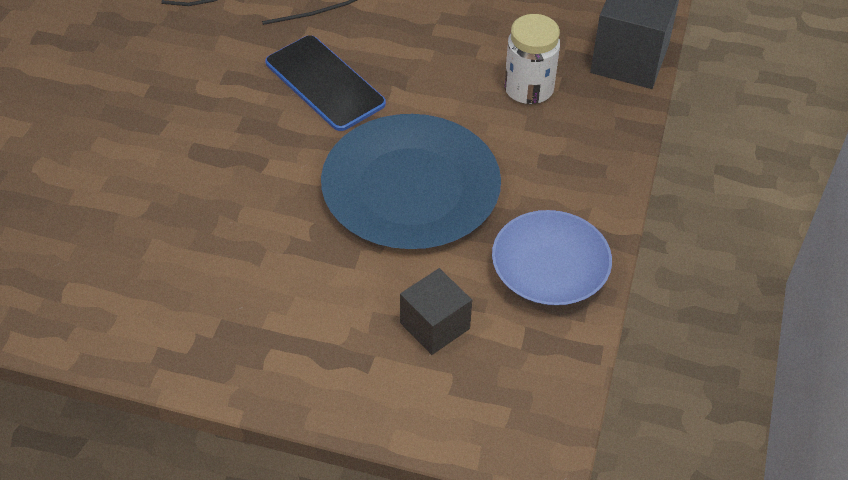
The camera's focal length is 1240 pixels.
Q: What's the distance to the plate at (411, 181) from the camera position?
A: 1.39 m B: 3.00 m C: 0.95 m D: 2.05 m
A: A
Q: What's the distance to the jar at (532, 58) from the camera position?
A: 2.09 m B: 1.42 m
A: B
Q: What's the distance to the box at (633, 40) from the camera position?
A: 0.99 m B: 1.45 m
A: B
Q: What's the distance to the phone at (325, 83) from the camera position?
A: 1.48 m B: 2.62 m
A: A
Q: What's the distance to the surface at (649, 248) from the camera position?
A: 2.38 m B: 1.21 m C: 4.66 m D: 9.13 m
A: A
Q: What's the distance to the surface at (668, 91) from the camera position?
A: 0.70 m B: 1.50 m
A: B
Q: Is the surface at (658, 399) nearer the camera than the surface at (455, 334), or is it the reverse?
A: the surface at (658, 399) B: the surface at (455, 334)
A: B
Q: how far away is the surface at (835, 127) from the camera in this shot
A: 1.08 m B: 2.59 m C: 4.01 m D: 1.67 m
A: B
